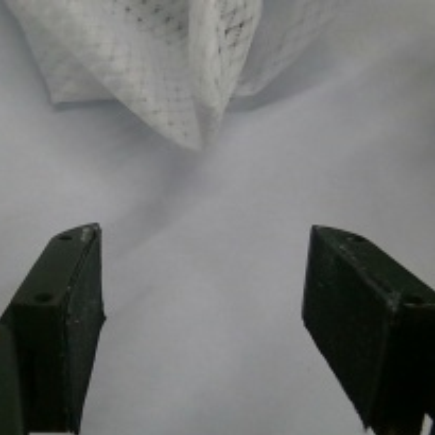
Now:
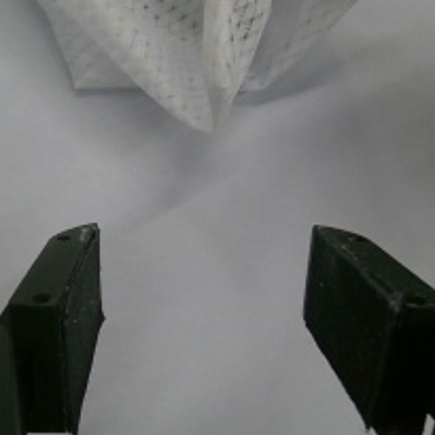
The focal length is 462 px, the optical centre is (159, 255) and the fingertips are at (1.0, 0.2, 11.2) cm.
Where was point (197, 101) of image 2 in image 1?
[184, 115]
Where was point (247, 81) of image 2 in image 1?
[238, 87]
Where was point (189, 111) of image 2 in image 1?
[176, 126]
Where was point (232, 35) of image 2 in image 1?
[220, 45]
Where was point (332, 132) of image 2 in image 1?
[328, 135]
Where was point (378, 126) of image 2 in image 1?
[377, 126]
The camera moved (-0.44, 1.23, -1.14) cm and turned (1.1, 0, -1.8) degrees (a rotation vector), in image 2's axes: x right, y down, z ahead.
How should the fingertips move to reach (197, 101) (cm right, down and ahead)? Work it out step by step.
In image 1: (184, 115)
Lens distortion: small
Without the rotation = (184, 115) rotated by (-1.1, 0, 1.8) degrees = (188, 125)
Parallax in y = 125 - 101 = 24 px
Pixels from centre = 125 - 255 = -130 px
Depth = (focal length × move down - pixels from centre × move ahead) / parallax = (462 × 1.23 - (-130) × (-1.14)) / 24 = (568.26 - 148.2) / 24 = 420.06 / 24 = 17.5 cm
Right of the camera = (x - centre x) × depth / focal length = (197 - 159) × 17.5 / 462 = 1.4 cm
Down from the camera = (y - centre y) × depth / focal length = (101 - 255) × 17.5 / 462 = -5.8 cm
Offset = (right, down, depth) - fingertips = (1.4, -5.8, 17.5) - (1.0, 0.2, 11.2) = (0.4, -6.0, 6.3) cm
Between the fingers? no
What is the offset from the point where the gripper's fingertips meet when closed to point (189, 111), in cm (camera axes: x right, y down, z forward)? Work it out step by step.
In image 1: (176, 126)
Lens distortion: small
Without the rotation = (176, 126) rotated by (-1.1, 0, 1.8) degrees = (180, 136)
Parallax in y = 136 - 111 = 25 px
Pixels from centre = 136 - 255 = -119 px
Depth = (focal length × move down - pixels from centre × move ahead) / parallax = (462 × 1.23 - (-119) × (-1.14)) / 25 = (568.26 - 135.66) / 25 = 432.6 / 25 = 17.3 cm
Right of the camera = (x - centre x) × depth / focal length = (189 - 159) × 17.3 / 462 = 1.1 cm
Down from the camera = (y - centre y) × depth / focal length = (111 - 255) × 17.3 / 462 = -5.4 cm
Offset = (right, down, depth) - fingertips = (1.1, -5.4, 17.3) - (1.0, 0.2, 11.2) = (0.1, -5.6, 6.1) cm
Between the fingers? no
